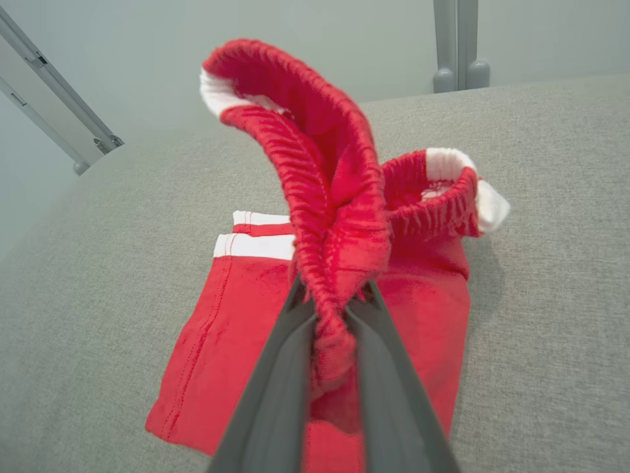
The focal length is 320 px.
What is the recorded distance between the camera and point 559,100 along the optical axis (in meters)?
0.276

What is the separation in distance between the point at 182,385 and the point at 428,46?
646 mm

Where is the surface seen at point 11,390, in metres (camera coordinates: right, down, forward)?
(-0.273, 0.139, 0.283)

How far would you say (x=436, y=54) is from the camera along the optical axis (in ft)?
1.926

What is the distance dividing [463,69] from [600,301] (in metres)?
0.568

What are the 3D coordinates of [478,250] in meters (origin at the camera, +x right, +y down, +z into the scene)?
(0.104, 0.009, 0.204)

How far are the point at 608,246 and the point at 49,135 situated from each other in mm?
1111

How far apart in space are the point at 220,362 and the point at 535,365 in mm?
182

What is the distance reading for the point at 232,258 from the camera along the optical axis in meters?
0.262

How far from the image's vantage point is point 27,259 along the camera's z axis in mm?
411

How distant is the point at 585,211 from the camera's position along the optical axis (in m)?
0.197

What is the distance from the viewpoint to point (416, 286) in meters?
0.162

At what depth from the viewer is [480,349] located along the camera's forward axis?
0.171 m

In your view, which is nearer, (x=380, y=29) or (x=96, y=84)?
(x=380, y=29)

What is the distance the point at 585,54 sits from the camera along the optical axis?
51.6cm

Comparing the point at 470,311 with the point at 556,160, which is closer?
the point at 470,311

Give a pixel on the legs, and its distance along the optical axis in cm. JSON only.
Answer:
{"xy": [216, 341], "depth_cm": 22.2}

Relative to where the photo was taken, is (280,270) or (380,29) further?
(380,29)
